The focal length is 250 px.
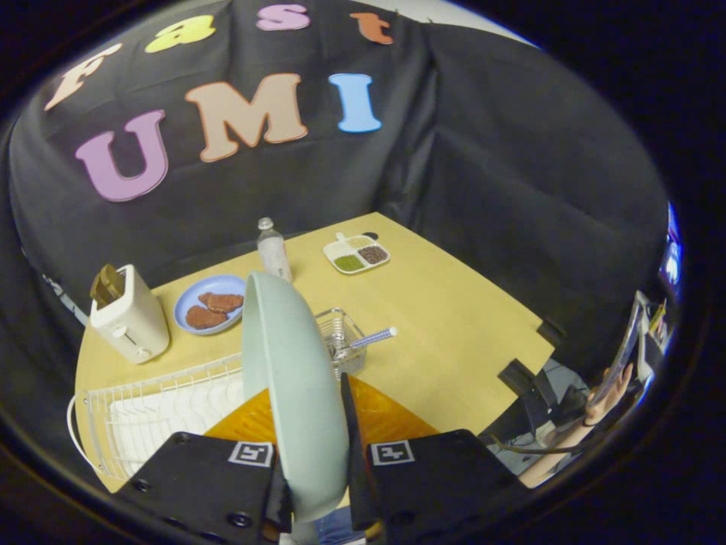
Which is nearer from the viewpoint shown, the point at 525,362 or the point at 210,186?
the point at 525,362

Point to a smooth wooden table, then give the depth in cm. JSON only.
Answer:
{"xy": [454, 325], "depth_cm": 50.7}

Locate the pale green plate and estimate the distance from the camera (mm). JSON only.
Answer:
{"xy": [292, 386], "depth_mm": 75}

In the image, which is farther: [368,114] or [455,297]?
[368,114]

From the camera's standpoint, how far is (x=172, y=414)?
0.267 m

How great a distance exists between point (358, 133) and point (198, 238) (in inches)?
28.19

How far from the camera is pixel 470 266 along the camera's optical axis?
1.133m

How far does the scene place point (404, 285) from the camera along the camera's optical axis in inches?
24.32

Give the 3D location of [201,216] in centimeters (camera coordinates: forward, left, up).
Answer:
(66.5, 51.6, 21.8)

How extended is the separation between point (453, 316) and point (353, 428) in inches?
19.68

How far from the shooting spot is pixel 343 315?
406 mm

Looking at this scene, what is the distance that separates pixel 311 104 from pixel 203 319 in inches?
31.75

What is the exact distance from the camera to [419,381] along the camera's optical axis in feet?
1.300

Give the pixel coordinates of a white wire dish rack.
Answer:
(137, 412)

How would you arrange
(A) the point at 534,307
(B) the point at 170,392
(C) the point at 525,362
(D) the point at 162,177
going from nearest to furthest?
(B) the point at 170,392
(C) the point at 525,362
(D) the point at 162,177
(A) the point at 534,307

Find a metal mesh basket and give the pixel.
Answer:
[345, 341]

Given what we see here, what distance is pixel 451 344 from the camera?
0.466 meters

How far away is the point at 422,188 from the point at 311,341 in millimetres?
1168

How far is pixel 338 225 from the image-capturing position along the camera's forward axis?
88.7 cm

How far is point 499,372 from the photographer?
400mm

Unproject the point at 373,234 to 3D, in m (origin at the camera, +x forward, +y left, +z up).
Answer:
(0.836, -0.040, 0.149)
